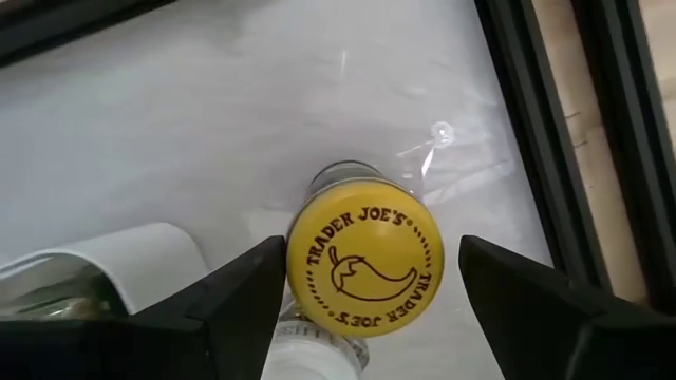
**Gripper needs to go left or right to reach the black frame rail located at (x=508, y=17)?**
right

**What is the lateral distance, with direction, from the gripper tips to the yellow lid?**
left by 0.4 cm

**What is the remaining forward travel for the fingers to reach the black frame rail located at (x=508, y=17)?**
11.8 cm

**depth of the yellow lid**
10.4 cm

